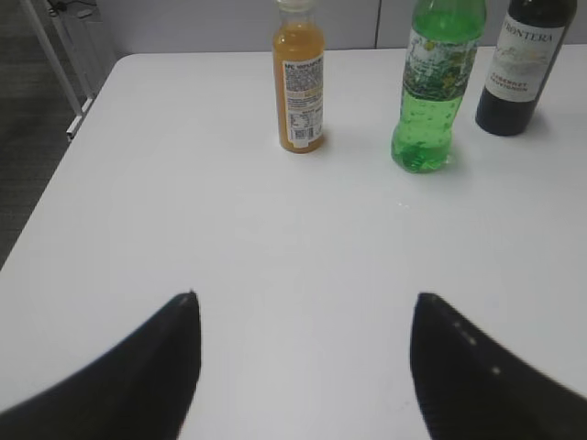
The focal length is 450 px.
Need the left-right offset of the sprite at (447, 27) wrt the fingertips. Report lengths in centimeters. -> Right: 11.9 centimeters
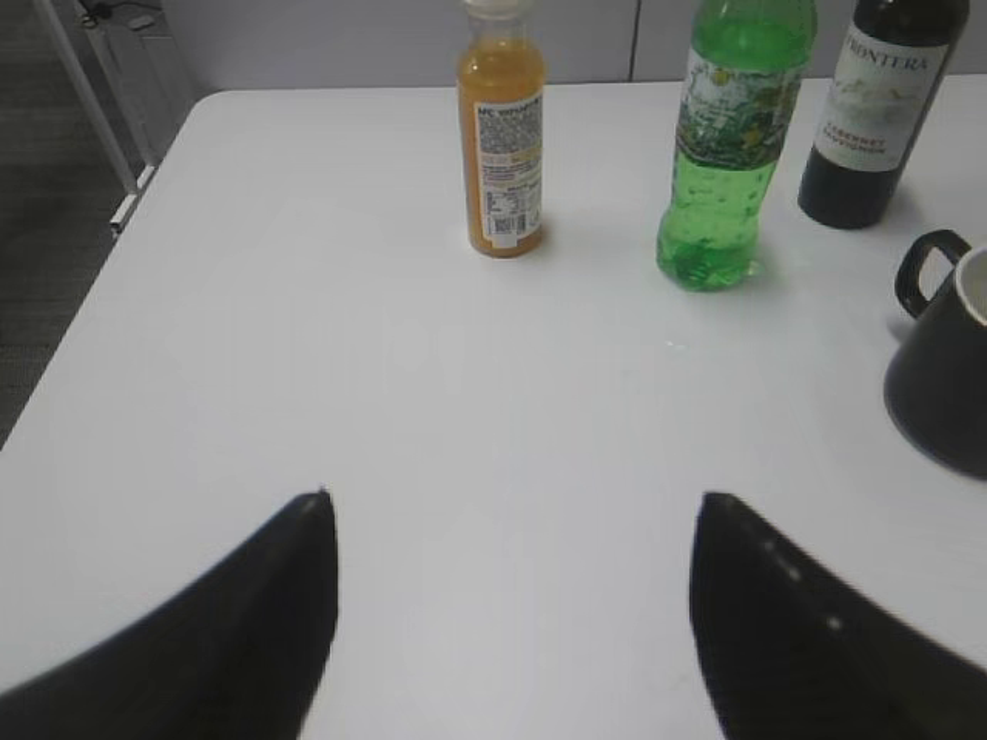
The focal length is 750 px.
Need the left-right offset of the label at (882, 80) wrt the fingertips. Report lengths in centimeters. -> Right: 21.7 centimeters
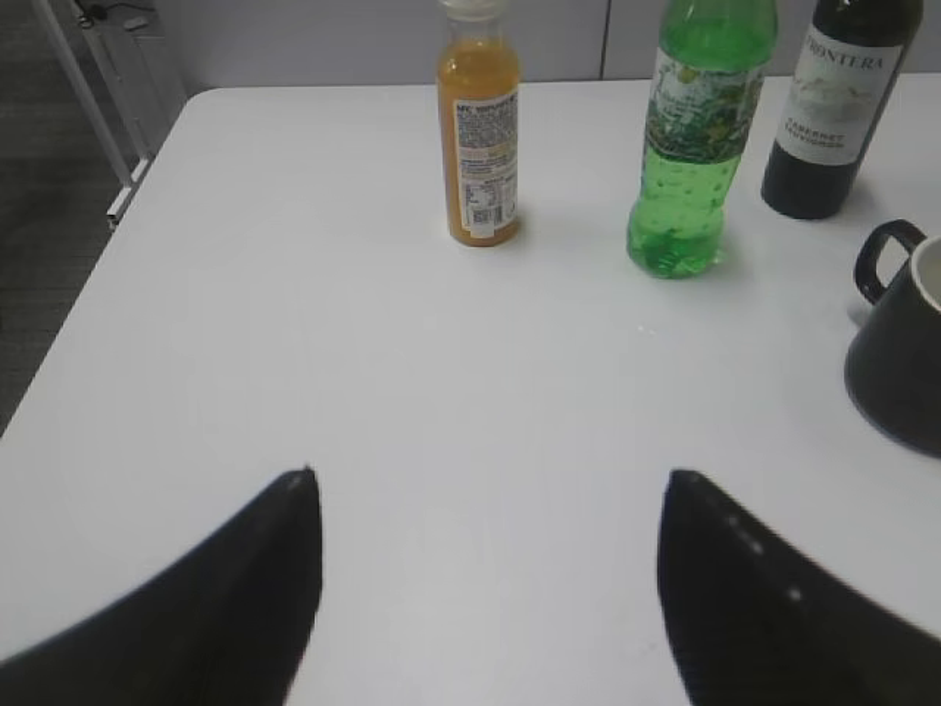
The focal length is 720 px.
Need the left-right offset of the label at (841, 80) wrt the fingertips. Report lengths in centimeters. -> Right: 21.8 centimeters
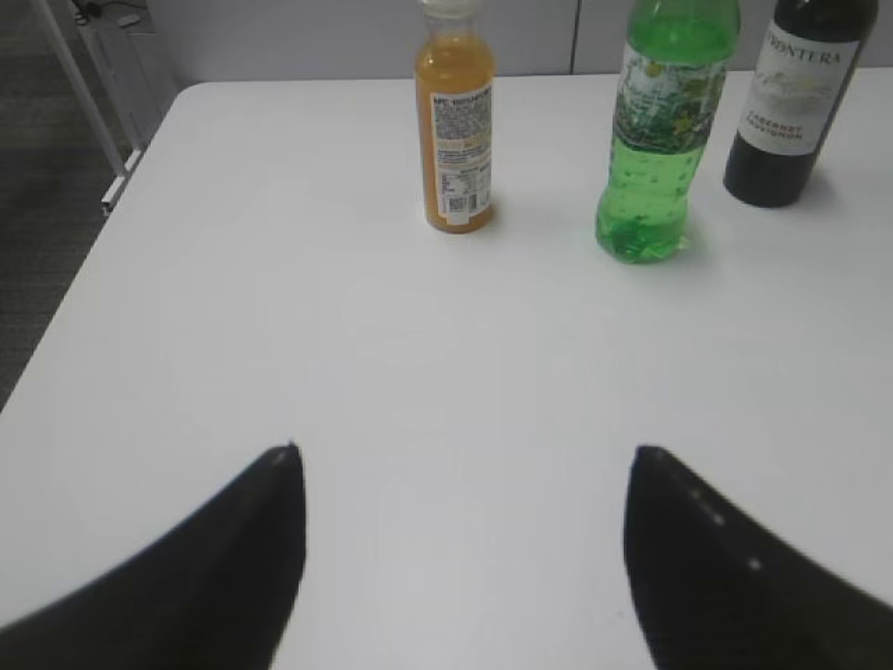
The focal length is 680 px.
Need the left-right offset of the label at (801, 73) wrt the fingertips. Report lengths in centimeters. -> Right: 21.8 centimeters
